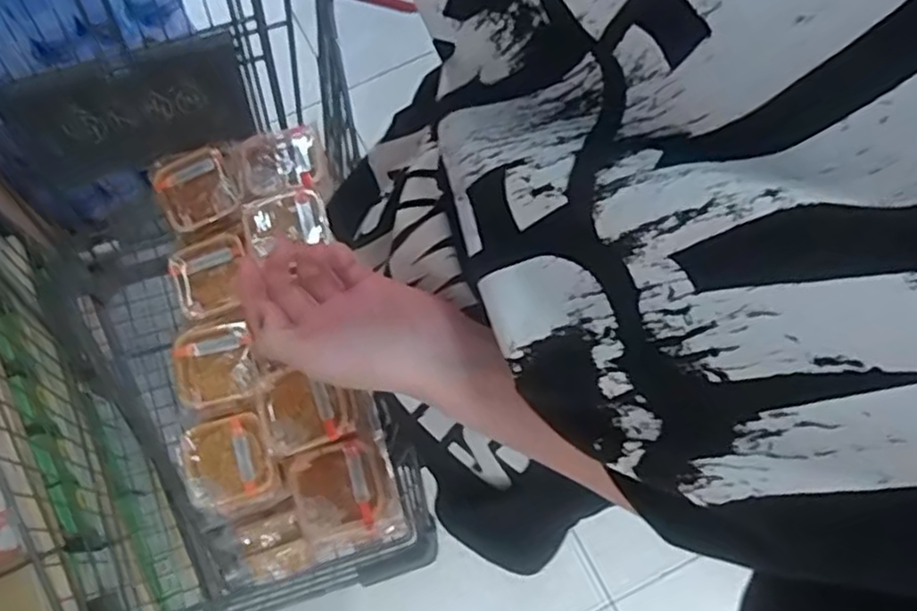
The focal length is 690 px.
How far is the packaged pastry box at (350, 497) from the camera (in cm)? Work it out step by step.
Edge pixels: (332, 442), (360, 541)
Real size ≈ 11.1 cm
Apparent size = √((360 - 332)² + (541 - 442)²) = 103 px
Distance from the camera = focal length × real size / apparent size = 690 × 11.1 / 103 = 74.4 cm
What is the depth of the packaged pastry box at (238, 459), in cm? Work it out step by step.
Edge pixels: (216, 419), (243, 514)
Real size ≈ 11.1 cm
Apparent size = √((243 - 216)² + (514 - 419)²) = 99 px
Distance from the camera = focal length × real size / apparent size = 690 × 11.1 / 99 = 77.4 cm
